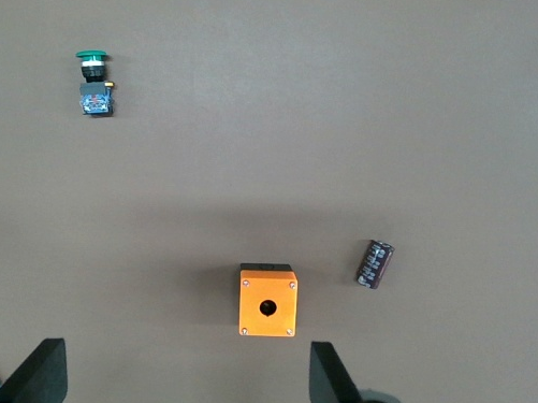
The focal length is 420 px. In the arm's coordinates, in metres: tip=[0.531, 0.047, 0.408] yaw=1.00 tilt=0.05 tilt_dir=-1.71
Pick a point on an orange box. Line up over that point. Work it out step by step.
Orange box: at (267, 285)
Where the gripper would land: (222, 202)
Error right in the image ≈ 0.058 m
Error up in the image ≈ -0.097 m
Image right, in the arm's axes = (cos(yaw), sin(yaw)) = (cos(1.00), sin(1.00)) = (0.540, 0.841)
Image up, in the arm's axes = (-sin(yaw), cos(yaw)) = (-0.841, 0.540)
Move = error right × image right + error up × image up = 0.058 × (0.540, 0.841) + (-0.097) × (-0.841, 0.540) = (0.113, -0.004) m
New position = tip + move = (0.531, 0.047) + (0.113, -0.004) = (0.644, 0.043) m
Length of the move = √(0.113² + (-0.004)²) = 0.113 m
Already lined up (within 0.02 m)? 0.113 ≥ 0.02, so no
